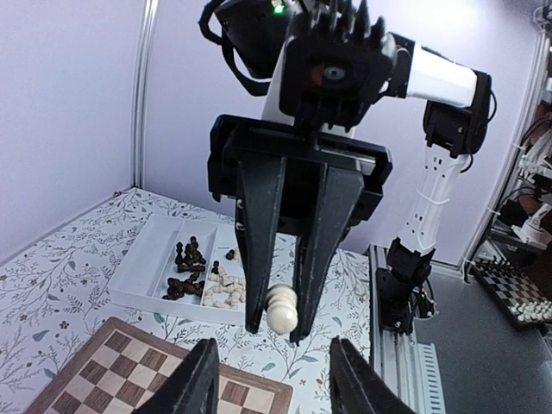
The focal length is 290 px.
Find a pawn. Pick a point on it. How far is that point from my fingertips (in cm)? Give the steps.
Where the fingertips would meet: at (274, 351), depth ≈ 9.4 cm
Pawn: at (283, 309), depth ≈ 10.9 cm
Ahead = object depth - fingertip depth = 10.9 - 9.4 = 1.5 cm
Right of the fingertips ≈ 0.3 cm
Down from the fingertips ≈ -1.0 cm
Total distance = √(ahead² + right² + down²) = √(1.5² + 0.3² + (-1.0)²) = 1.8 cm
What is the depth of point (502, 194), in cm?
59.7
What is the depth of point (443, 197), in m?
0.422
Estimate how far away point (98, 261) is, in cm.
50.8
